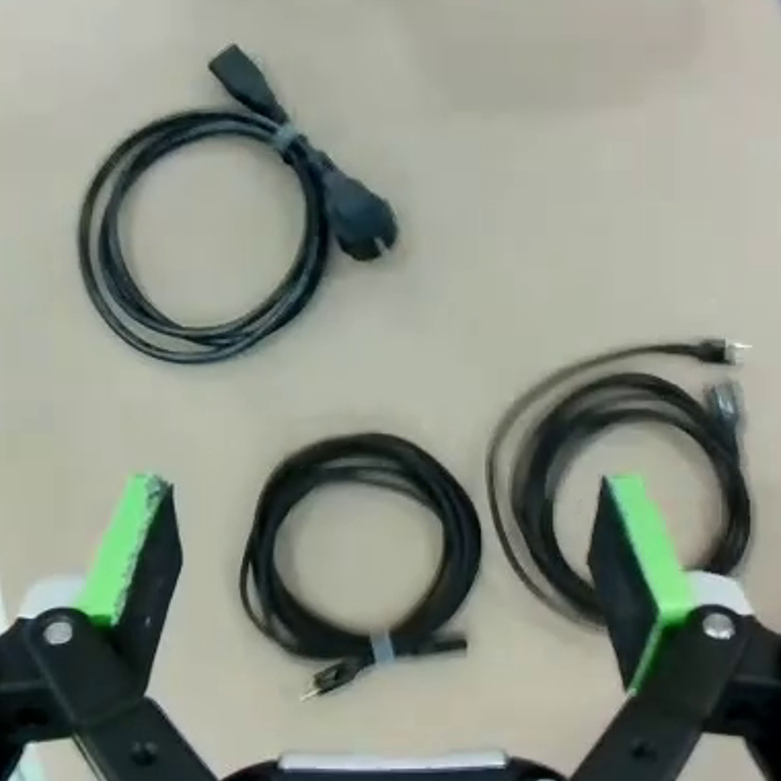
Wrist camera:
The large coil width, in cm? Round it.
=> 16 cm
